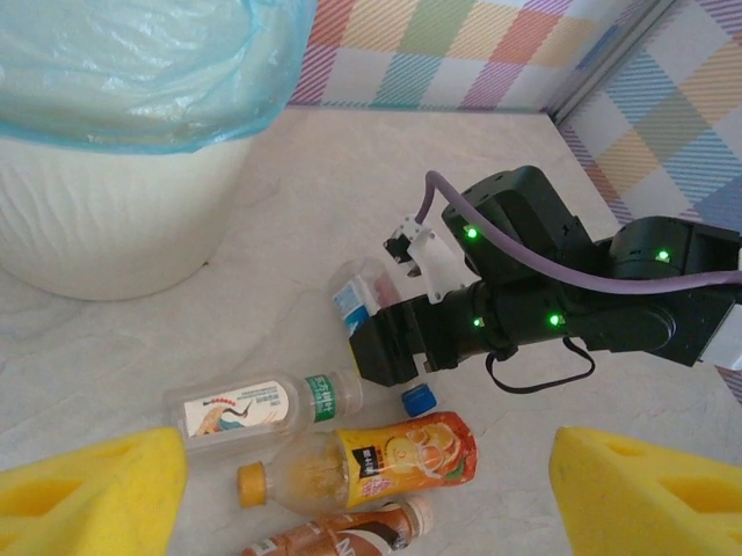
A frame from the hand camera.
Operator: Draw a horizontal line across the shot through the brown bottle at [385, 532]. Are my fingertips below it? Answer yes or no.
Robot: no
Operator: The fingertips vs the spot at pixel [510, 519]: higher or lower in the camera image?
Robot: higher
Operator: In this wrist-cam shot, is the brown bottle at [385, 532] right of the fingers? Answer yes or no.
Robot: yes
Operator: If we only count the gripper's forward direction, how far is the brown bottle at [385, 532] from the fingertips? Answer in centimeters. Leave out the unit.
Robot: 17
